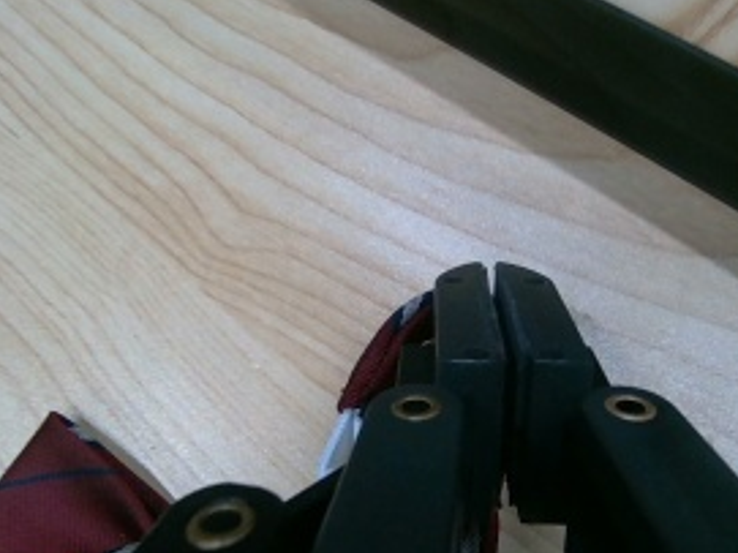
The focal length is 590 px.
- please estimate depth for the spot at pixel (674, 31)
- 12.5 centimetres
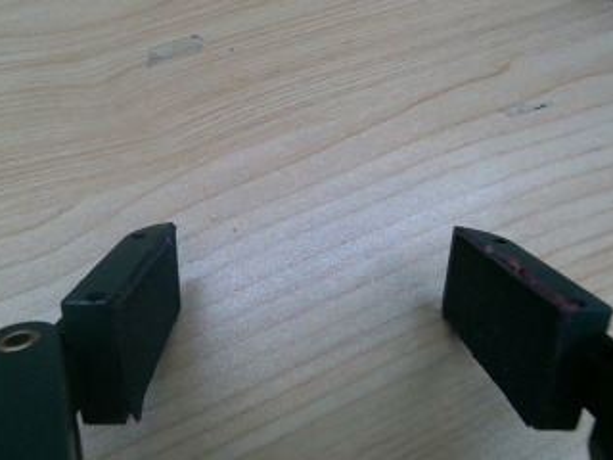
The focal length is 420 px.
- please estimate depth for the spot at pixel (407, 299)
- 11.4 centimetres
